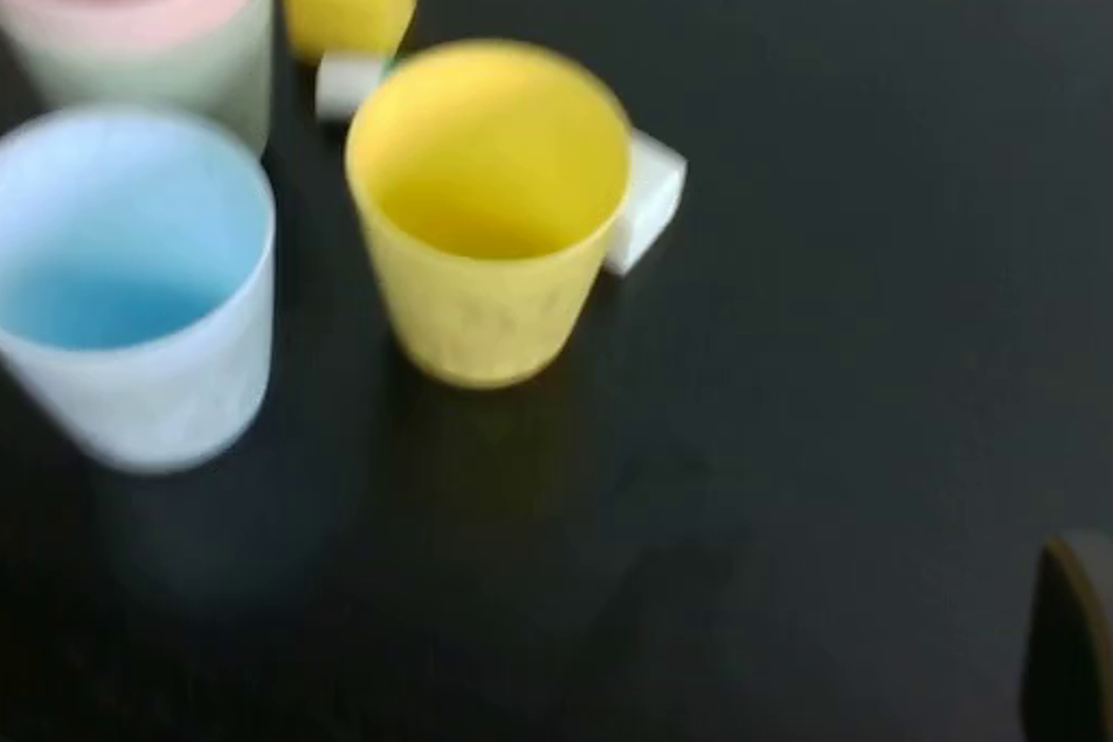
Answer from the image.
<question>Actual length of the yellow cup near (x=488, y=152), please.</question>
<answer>10.2 cm</answer>
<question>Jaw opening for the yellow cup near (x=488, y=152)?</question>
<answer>7.3 cm</answer>
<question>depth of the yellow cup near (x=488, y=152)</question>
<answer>40.6 cm</answer>
